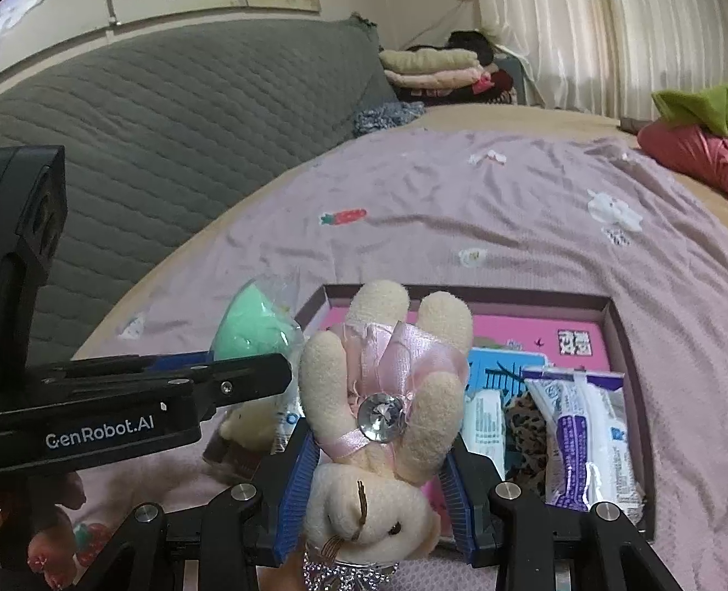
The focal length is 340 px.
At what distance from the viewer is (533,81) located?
1934 mm

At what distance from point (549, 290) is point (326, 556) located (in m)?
0.290

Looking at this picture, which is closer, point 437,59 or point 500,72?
point 437,59

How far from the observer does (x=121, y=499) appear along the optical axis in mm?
214

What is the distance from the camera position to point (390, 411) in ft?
0.330

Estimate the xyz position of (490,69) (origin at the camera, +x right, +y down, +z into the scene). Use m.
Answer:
(0.799, -1.536, 1.773)

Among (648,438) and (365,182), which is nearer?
(648,438)

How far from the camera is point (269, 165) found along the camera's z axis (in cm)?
89.0

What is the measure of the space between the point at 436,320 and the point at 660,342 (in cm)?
26.7

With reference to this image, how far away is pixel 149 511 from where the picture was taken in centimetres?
5.7

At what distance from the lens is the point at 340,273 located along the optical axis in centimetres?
43.0

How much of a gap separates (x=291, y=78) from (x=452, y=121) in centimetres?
59.3

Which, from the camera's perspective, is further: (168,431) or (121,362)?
(121,362)

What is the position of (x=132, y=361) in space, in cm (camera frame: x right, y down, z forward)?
(-12.0, 3.0, 14.3)

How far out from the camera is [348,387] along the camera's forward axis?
4.26 inches

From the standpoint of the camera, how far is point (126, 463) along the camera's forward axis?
242mm

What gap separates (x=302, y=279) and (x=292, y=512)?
0.373m

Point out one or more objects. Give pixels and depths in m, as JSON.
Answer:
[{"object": "fuzzy cream plush bunny", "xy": [385, 401], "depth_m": 0.102}]
